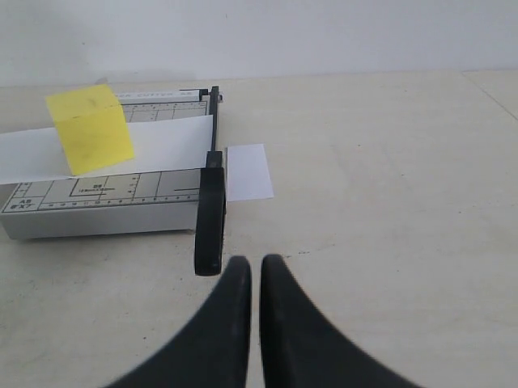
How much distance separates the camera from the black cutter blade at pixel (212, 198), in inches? 11.7 in.
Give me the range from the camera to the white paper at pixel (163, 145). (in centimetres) 42.5 cm.
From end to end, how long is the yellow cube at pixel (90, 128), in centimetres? 8.2 cm.
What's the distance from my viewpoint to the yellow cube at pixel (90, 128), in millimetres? 367 mm.
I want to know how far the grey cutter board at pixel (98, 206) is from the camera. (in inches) 13.7 in.
